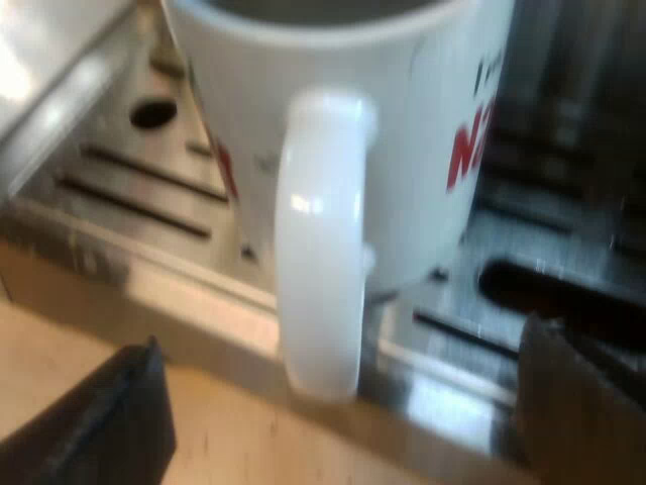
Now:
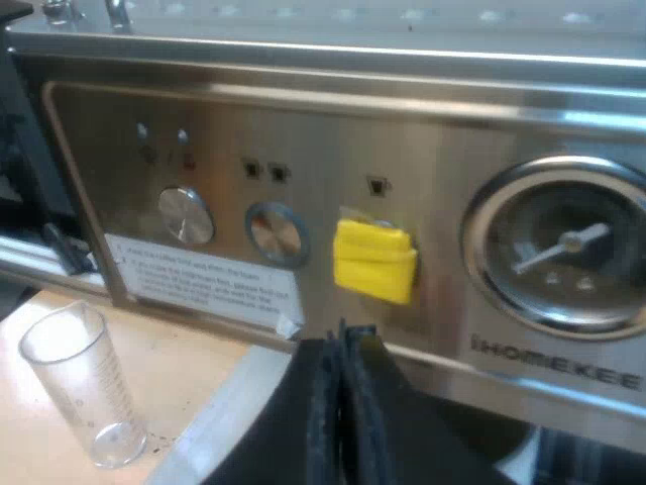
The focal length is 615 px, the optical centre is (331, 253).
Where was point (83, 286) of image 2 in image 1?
out of view
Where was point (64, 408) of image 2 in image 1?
out of view
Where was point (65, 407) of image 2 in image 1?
out of view
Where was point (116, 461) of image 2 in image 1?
out of view
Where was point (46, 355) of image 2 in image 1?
out of view
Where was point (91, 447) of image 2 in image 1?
out of view
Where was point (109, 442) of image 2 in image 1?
out of view
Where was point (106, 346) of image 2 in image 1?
out of view
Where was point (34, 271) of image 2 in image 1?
out of view
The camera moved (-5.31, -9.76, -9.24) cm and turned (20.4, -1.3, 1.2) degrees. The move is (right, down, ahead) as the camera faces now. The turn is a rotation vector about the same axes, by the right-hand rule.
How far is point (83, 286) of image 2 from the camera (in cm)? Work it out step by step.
In image 1: out of view, so can't triangulate
Depth: about 65.5 cm
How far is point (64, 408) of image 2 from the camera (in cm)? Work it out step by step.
In image 1: out of view, so can't triangulate
Depth: about 42.2 cm
